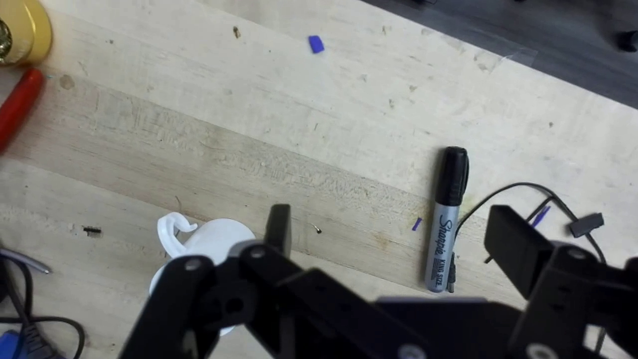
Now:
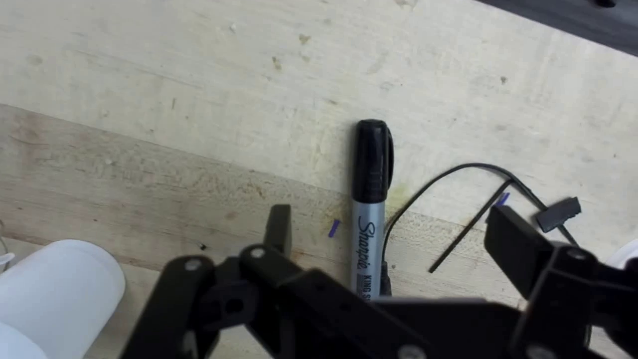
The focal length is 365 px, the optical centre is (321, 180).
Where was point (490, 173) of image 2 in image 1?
[536, 191]
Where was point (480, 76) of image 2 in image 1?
[534, 120]
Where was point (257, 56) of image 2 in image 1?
[379, 98]
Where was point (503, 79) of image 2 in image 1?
[551, 124]
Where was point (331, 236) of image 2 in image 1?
[414, 230]
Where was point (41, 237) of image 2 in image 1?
[205, 215]
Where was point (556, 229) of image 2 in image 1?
[584, 236]
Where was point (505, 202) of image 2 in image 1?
[546, 213]
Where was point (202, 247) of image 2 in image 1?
[318, 231]
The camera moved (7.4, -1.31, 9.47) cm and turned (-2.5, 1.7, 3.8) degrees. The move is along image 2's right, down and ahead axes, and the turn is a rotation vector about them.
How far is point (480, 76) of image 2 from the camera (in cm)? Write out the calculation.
In image 1: (534, 120)
Lens distortion: small
Without the rotation = (534, 120) rotated by (2.5, -1.7, -3.8) degrees = (517, 91)
Shift in x = 517 - 480 = 37 px
Pixels from centre = 517 - 321 = 196 px
Depth = (focal length × move right - pixels from centre × move ahead) / shift = (365 × 7.4 - 196 × 9.47) / 37 = (2701 - 1856.12) / 37 = 844.88 / 37 = 22.8 cm
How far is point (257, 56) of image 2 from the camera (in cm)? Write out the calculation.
In image 1: (379, 98)
Lens distortion: small
Without the rotation = (379, 98) rotated by (2.5, -1.7, -3.8) degrees = (362, 78)
Shift in x = 362 - 257 = 105 px
Pixels from centre = 362 - 321 = 41 px
Depth = (focal length × move right - pixels from centre × move ahead) / shift = (365 × 7.4 - 41 × 9.47) / 105 = (2701 - 388.27) / 105 = 2312.73 / 105 = 22.0 cm
